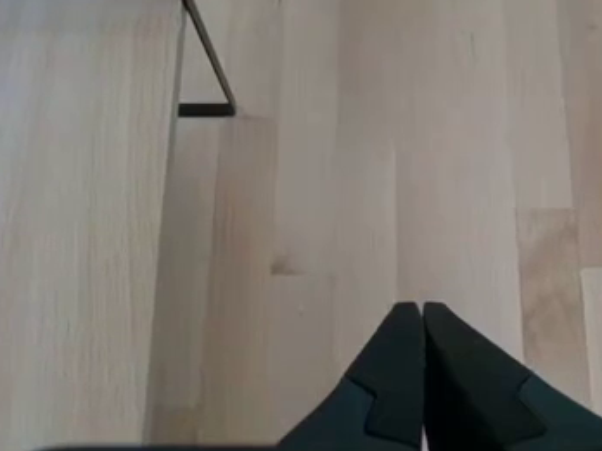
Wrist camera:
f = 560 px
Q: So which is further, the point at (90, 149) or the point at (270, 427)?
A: The point at (270, 427)
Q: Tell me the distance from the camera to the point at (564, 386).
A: ~15.3 inches
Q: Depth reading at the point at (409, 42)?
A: ~18.6 inches
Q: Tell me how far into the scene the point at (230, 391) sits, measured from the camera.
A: ~16.1 inches
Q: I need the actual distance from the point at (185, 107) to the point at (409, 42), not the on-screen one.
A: ~7.6 inches
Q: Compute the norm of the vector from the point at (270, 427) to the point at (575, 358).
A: ~9.0 inches
